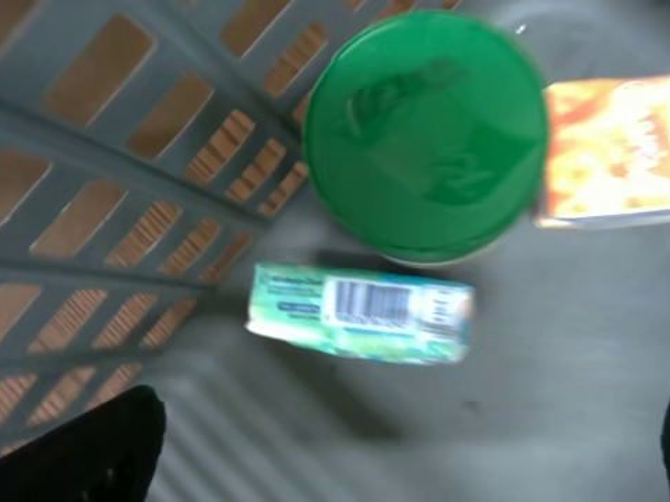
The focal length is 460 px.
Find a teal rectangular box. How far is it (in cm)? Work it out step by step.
Position in the image: (346, 313)
Edges: (251, 301), (470, 326)
Size in pixels = sqrt((470 - 251)^2 + (326 - 301)^2) = 220 px
True size ≈ 7.7 cm
Depth = focal length * true size / size in pixels = 460 * 7.7 / 220 = 16.1 cm
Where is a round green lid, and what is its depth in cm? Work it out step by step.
Position in the image: (427, 119)
Edges: (305, 119), (544, 153)
Size in pixels = sqrt((544 - 305)^2 + (153 - 119)^2) = 241 px
True size ≈ 6.4 cm
Depth = focal length * true size / size in pixels = 460 * 6.4 / 241 = 12.2 cm
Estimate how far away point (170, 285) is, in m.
0.170
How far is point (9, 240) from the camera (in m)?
0.107
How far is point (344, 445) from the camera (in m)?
0.200
